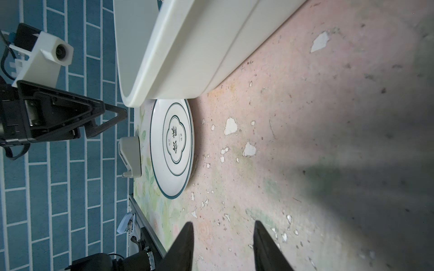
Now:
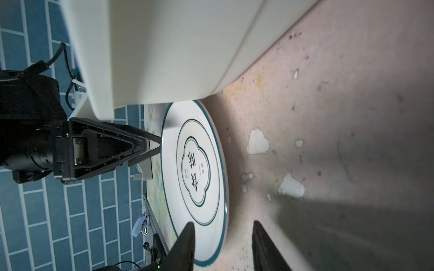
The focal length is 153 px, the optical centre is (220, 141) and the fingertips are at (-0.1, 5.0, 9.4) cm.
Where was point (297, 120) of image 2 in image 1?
[251, 110]
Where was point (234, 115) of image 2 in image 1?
[216, 110]
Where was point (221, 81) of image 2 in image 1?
[209, 85]
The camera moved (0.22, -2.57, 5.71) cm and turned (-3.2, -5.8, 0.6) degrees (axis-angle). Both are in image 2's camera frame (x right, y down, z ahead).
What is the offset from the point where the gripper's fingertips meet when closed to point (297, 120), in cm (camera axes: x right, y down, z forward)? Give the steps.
In image 1: (251, 110)
Lens distortion: small
With the camera's turn undone = (251, 110) rotated by (3.2, 5.8, -0.6) degrees = (268, 100)
Disparity in x = 268 - 297 = -29 px
Pixels from centre = 268 - 220 = 48 px
Depth = (focal length * move right - pixels from centre * move ahead) / disparity = (153 * 0.22 - 48 * 5.71) / (-29) = (33.66 - 274.08) / (-29) = -240.42 / (-29) = 8.3 cm
Right of the camera = (x - centre x) * depth / focal length = (297 - 220) * 8.3 / 153 = 4.2 cm
Down from the camera = (y - centre y) * depth / focal length = (120 - 141) * 8.3 / 153 = -1.1 cm
Offset = (right, down, depth) - fingertips = (4.2, -1.1, 8.3) - (-0.1, 5.0, 9.4) = (4.3, -6.1, -1.1) cm
If I closed now, would that point be between the fingertips? no
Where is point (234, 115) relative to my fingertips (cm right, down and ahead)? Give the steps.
In image 1: (216, 110)
Lens distortion: small
With the camera's turn undone = (216, 110) rotated by (3.2, 5.8, -0.6) degrees = (231, 101)
Disparity in y = 101 - 115 = -14 px
Pixels from centre = 101 - 141 = -40 px
Depth = (focal length * move down - pixels from centre * move ahead) / disparity = (153 * (-2.57) - (-40) * 5.71) / (-14) = (-393.21 - (-228.4)) / (-14) = -164.81 / (-14) = 11.8 cm
Right of the camera = (x - centre x) * depth / focal length = (234 - 220) * 11.8 / 153 = 1.1 cm
Down from the camera = (y - centre y) * depth / focal length = (115 - 141) * 11.8 / 153 = -2.0 cm
Offset = (right, down, depth) - fingertips = (1.1, -2.0, 11.8) - (-0.1, 5.0, 9.4) = (1.2, -7.0, 2.4) cm
If I closed now, would that point be between the fingertips? no
